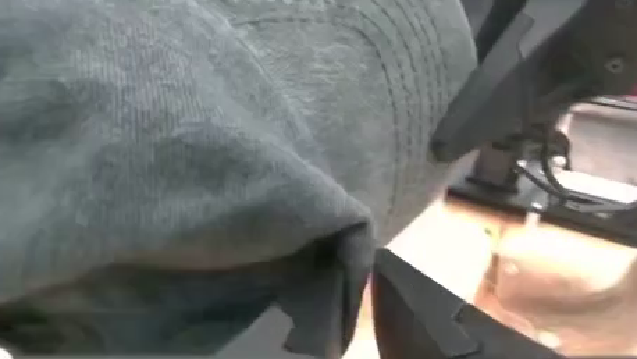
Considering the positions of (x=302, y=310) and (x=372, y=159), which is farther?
(x=372, y=159)

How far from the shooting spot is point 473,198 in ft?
1.774

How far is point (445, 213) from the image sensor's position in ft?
1.722

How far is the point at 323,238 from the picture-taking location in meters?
0.092

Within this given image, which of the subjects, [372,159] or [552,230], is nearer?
[372,159]

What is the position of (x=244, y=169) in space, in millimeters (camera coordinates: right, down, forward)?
(-13, -2, 81)

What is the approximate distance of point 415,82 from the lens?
0.387 ft

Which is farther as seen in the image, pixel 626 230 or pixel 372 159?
pixel 626 230

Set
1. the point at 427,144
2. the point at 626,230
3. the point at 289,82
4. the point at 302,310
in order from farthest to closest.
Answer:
the point at 626,230 → the point at 427,144 → the point at 289,82 → the point at 302,310

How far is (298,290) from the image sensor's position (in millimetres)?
81

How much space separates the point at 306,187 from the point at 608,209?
0.525m

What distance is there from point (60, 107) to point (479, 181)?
1.746ft

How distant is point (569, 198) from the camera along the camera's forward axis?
21.48 inches

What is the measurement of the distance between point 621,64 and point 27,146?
0.563 feet

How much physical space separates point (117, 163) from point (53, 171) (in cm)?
1.3

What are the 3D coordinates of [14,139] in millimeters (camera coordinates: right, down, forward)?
(-56, -7, 82)

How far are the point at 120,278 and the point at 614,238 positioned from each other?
547mm

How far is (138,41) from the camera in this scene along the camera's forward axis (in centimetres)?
8.1

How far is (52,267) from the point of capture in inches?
3.15

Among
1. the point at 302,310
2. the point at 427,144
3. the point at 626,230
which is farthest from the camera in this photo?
the point at 626,230

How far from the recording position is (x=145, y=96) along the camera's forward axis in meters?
0.079

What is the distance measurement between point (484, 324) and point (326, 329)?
24 millimetres

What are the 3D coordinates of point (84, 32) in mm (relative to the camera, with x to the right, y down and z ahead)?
(-42, -26, 80)
